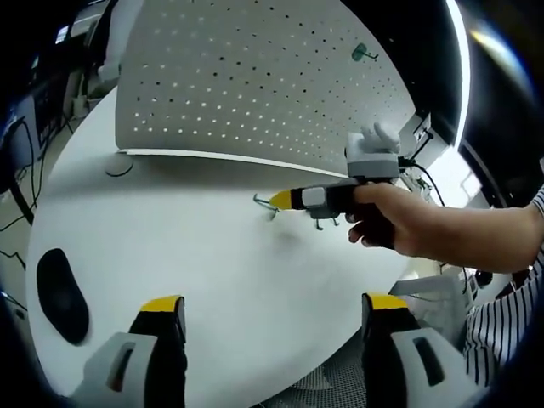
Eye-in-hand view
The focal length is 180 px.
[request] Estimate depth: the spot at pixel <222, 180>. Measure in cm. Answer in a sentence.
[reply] The spot at pixel <222, 180> sits 29.1 cm from the camera.
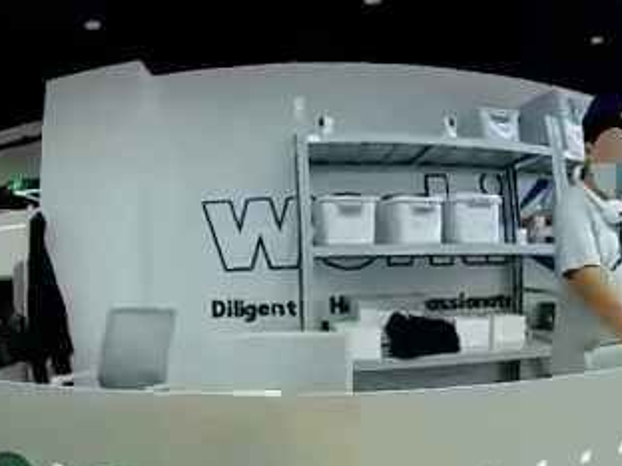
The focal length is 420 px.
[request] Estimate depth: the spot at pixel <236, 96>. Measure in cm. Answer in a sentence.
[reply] The spot at pixel <236, 96> sits 273.1 cm from the camera.
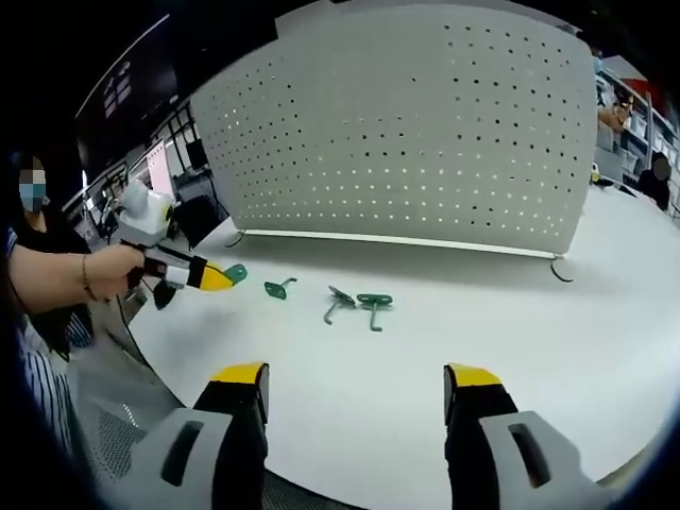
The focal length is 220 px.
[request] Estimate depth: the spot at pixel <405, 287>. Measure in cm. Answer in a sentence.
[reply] The spot at pixel <405, 287> sits 29.9 cm from the camera.
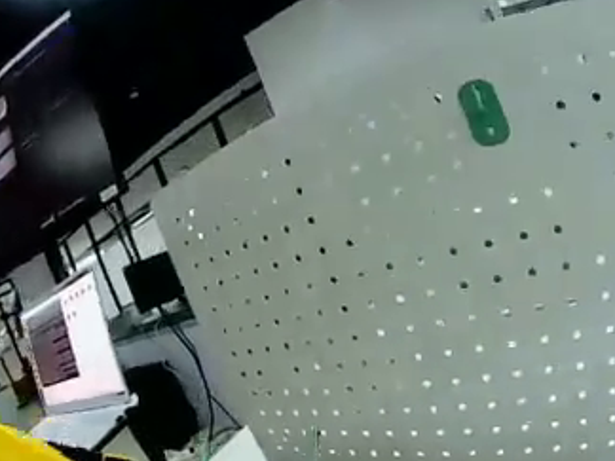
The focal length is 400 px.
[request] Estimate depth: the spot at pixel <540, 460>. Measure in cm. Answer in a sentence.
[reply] The spot at pixel <540, 460> sits 25.5 cm from the camera.
